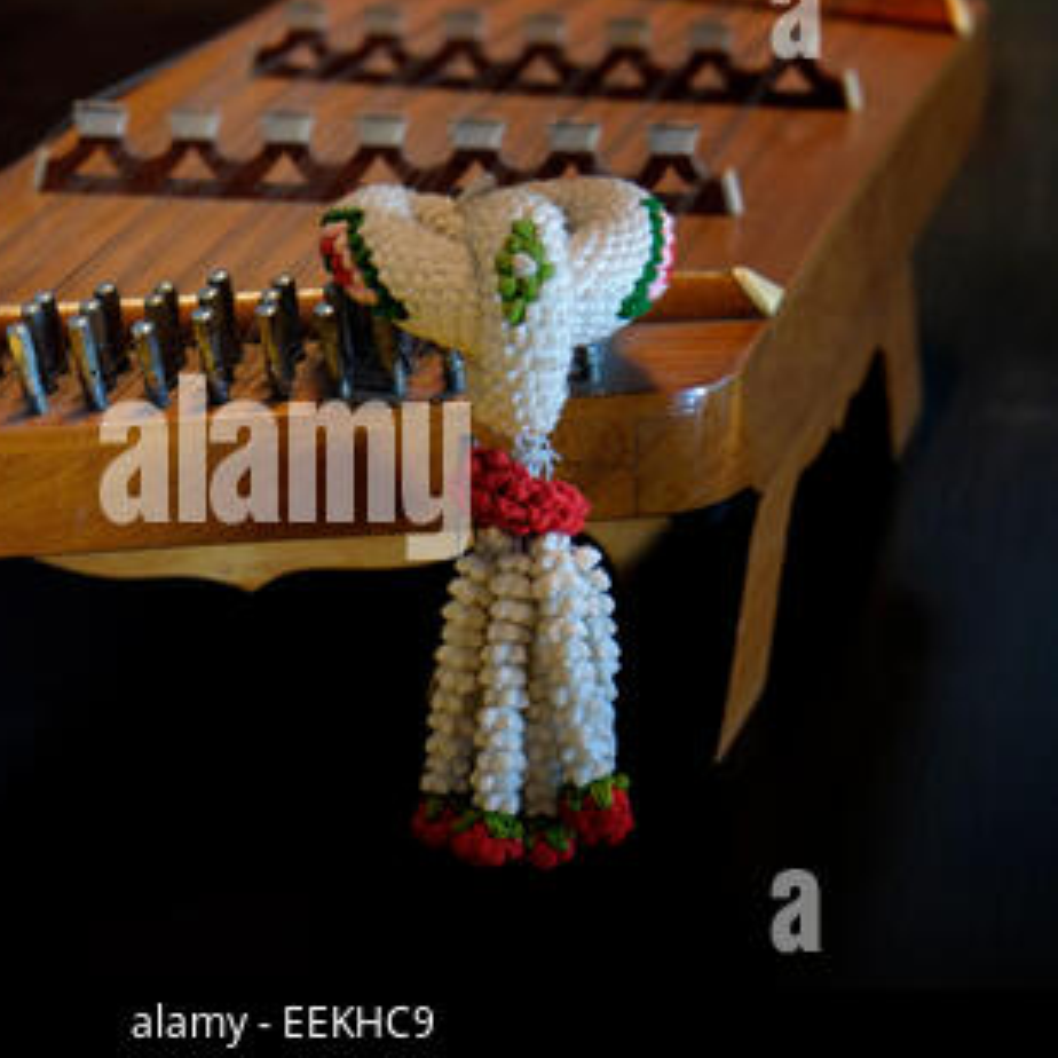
1. So how long's the jasmine flower garland?
A. 0.18m
B. 0.31m
C. 0.10m
A
